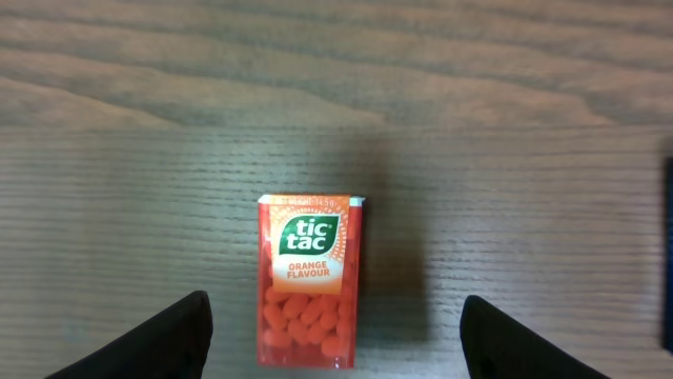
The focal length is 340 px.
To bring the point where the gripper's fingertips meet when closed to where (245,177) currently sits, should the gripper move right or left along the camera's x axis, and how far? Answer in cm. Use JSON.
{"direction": "left", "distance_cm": 3.4}

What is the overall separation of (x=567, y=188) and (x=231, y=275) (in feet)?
0.453

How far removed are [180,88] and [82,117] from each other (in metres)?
0.043

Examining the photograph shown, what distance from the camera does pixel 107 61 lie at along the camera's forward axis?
0.457 ft

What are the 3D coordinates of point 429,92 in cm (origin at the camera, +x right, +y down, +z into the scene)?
(4.0, -3.9, 13.6)

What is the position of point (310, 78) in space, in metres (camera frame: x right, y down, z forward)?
(-0.007, -0.045, 0.137)

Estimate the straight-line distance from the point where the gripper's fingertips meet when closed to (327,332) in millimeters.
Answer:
29

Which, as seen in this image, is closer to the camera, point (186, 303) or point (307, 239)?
point (186, 303)

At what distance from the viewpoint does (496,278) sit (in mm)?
134

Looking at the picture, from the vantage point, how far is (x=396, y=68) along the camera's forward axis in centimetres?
13.6

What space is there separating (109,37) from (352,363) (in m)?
0.161

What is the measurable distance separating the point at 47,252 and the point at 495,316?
0.546ft

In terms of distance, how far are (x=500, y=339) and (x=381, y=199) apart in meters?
0.072

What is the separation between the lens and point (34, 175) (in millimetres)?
140

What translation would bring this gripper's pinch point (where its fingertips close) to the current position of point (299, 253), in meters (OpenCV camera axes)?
(-0.011, -0.014, 0.025)

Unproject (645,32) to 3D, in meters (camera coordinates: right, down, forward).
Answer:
(0.125, -0.062, 0.134)

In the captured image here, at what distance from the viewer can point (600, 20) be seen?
13.4cm

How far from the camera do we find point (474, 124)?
135 mm

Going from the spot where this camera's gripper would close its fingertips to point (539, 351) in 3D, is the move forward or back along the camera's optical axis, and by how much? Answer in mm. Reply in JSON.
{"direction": "back", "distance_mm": 30}

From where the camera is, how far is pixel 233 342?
13.7 cm

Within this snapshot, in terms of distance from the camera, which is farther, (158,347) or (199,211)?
(199,211)

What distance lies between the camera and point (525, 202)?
0.441 feet

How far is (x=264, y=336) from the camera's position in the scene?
0.402 feet

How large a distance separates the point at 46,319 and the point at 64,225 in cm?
3.9

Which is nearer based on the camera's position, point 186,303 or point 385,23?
point 186,303
